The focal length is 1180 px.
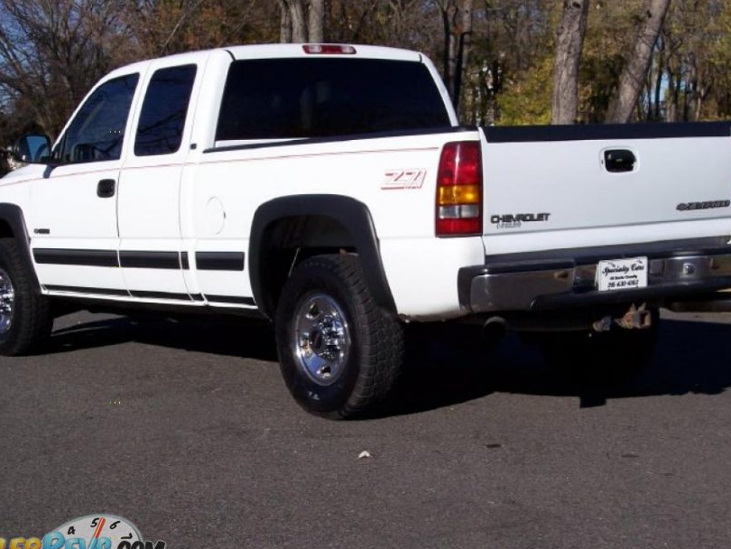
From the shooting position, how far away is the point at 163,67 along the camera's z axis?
792 centimetres

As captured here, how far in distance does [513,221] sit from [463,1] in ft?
64.8

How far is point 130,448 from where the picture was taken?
20.7 ft

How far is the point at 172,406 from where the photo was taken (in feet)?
23.9

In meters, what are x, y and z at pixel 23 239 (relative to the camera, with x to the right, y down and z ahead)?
(-2.60, -0.26, 8.95)

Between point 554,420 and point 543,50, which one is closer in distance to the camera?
point 554,420

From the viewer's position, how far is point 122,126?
822cm

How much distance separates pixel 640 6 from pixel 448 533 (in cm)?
3475

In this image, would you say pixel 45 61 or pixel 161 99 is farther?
pixel 45 61

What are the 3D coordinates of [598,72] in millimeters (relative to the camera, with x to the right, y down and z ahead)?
(9029, -7807, 45621)

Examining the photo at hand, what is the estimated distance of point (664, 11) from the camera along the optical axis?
17920mm

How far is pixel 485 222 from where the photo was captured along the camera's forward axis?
584 centimetres

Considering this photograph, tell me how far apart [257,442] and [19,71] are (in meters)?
33.1

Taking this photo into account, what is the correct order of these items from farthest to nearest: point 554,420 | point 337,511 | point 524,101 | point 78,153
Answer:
point 524,101 → point 78,153 → point 554,420 → point 337,511

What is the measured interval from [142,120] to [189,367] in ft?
6.04

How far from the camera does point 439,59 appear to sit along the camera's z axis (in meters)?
34.3

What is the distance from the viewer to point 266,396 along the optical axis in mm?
7502

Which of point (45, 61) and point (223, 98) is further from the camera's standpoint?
point (45, 61)

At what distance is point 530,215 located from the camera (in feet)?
19.6

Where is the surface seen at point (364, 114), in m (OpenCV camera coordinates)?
(-0.01, -1.08, 7.91)

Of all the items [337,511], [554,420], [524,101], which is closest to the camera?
[337,511]

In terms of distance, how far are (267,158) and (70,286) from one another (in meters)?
2.61

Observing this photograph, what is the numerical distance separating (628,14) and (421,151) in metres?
34.2
